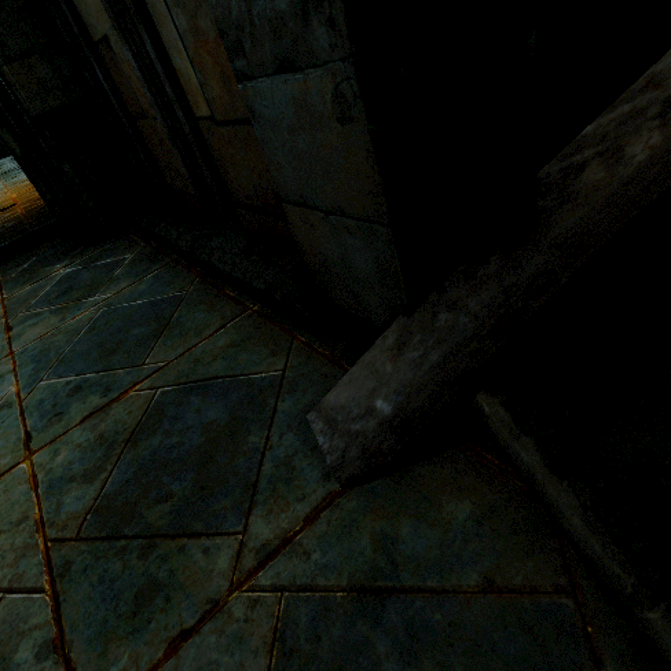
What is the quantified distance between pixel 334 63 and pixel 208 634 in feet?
3.79

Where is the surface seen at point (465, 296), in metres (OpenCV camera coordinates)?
(0.30, -0.09, 1.04)

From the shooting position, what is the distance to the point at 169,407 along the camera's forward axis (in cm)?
150

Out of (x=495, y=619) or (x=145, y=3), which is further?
(x=145, y=3)

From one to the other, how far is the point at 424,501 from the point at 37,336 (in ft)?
7.12

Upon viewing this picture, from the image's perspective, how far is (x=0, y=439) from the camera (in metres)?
1.63

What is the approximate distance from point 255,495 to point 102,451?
2.04 ft

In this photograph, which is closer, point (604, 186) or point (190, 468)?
point (604, 186)

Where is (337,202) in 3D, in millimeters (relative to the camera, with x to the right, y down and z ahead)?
(3, -333, 1083)

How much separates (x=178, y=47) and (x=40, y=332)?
5.22 ft

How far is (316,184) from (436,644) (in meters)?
0.99

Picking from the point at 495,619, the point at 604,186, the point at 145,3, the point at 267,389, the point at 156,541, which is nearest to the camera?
the point at 495,619

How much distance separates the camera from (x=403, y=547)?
945 mm

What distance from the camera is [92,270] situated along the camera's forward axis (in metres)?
2.77

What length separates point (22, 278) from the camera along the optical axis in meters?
3.06

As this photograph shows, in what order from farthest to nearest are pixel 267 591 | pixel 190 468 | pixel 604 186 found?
1. pixel 190 468
2. pixel 267 591
3. pixel 604 186

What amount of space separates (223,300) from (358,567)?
4.38ft

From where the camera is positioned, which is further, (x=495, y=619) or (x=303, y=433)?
(x=303, y=433)

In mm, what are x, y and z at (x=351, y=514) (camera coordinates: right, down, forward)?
(33, 406, 1030)

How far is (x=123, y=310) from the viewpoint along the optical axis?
2.19 m

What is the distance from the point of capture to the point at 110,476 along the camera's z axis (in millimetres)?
1326

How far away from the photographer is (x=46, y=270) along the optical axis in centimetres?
305

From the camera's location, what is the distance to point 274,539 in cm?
103
